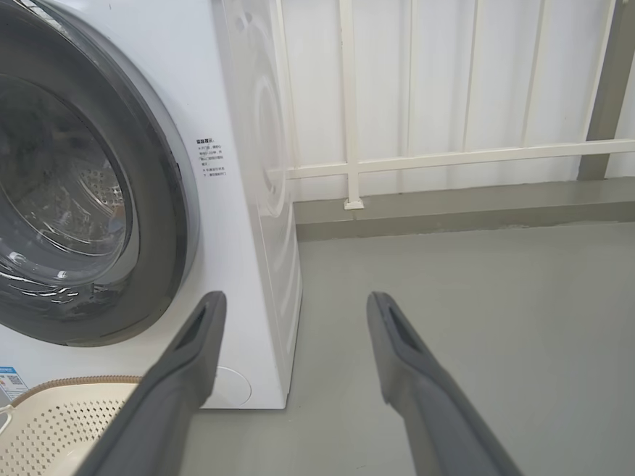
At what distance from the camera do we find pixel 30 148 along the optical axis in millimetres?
454

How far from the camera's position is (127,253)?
43.3 centimetres

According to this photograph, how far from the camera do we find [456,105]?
1.043m

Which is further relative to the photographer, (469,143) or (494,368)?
(469,143)

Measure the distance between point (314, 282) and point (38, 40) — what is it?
0.719 m

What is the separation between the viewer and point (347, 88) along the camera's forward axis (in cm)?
97.2

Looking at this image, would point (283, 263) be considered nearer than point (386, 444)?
No

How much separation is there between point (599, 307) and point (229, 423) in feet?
2.482

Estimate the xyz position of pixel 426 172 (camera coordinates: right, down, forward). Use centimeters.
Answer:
(33.8, -20.6, 114.2)

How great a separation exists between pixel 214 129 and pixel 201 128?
0.049 ft

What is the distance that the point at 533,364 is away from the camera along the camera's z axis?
636 mm

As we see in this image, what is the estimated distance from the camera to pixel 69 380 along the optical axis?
0.540m

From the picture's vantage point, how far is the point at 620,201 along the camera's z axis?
3.324 ft

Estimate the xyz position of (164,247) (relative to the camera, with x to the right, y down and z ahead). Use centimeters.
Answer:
(-18.2, 1.1, 40.7)

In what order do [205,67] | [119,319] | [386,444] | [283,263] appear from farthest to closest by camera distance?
[283,263], [386,444], [119,319], [205,67]

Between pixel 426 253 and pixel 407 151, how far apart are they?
311mm

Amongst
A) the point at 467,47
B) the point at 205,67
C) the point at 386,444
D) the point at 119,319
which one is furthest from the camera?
the point at 467,47

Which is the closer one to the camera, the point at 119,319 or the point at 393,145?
the point at 119,319

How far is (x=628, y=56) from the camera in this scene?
96.5 centimetres

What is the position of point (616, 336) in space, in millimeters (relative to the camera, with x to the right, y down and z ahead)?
(543, 180, 675)

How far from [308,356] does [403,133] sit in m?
0.710

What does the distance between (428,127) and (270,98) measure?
2.080 ft

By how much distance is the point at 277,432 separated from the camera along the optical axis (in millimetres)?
557
